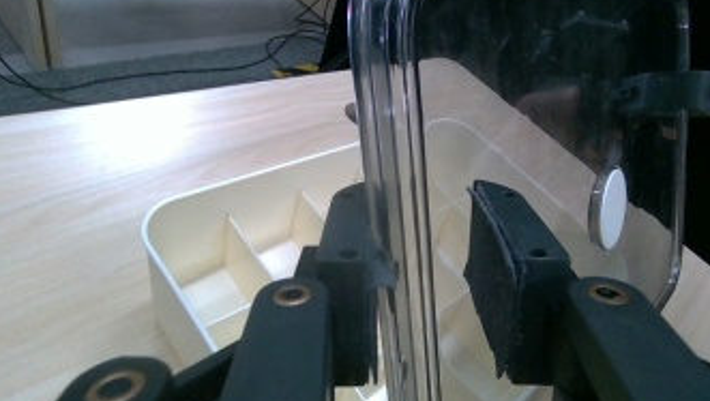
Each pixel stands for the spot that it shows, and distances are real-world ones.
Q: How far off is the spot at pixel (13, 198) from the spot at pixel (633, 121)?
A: roughly 40.1 cm
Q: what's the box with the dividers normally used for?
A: sorting and storing small items
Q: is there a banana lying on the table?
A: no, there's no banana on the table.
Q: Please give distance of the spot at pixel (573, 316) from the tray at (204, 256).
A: Around 28.0 cm, point to point.
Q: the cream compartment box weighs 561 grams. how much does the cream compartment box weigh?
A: 561 grams
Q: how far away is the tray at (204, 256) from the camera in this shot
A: I'd estimate 31.3 cm.
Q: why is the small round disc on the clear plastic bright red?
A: it isn't red, the small round disc is white.
